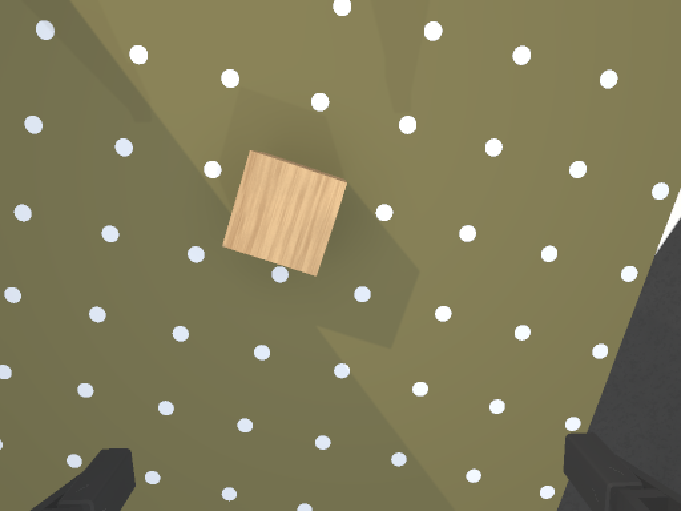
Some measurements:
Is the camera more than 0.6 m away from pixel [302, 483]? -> no
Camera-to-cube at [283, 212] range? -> about 0.19 m
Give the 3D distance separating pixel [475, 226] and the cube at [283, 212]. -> about 0.10 m
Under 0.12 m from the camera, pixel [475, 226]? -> no
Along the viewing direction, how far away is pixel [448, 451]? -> about 0.26 m
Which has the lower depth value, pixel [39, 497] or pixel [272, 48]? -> pixel [272, 48]
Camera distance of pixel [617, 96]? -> about 0.23 m
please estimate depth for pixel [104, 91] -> about 0.22 m
